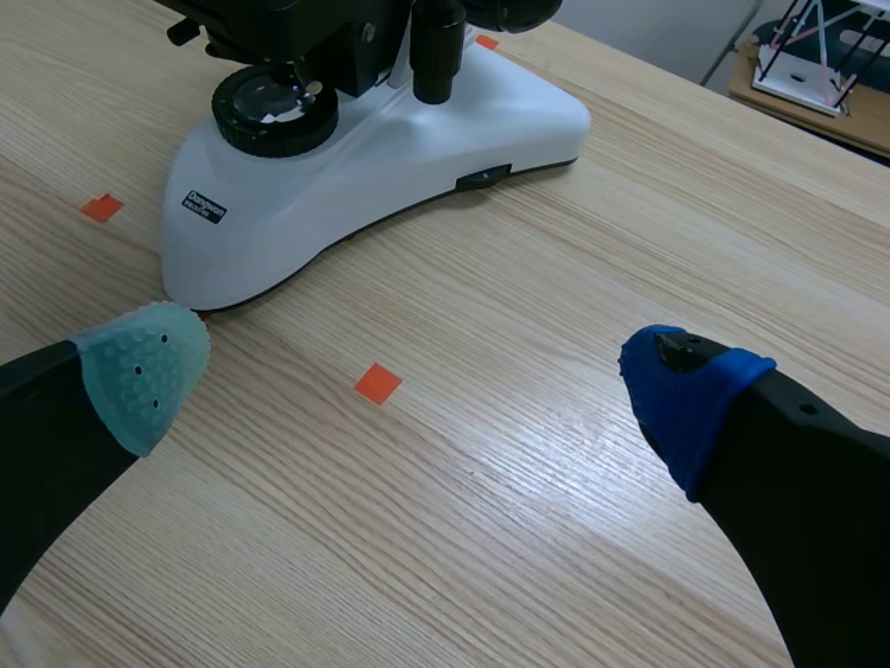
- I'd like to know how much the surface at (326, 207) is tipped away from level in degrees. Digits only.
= 85
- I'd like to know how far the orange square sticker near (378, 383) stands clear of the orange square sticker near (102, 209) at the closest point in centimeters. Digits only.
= 19.5
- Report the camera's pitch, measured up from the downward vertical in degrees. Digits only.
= 30
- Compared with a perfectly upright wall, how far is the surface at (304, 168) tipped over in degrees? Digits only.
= 53
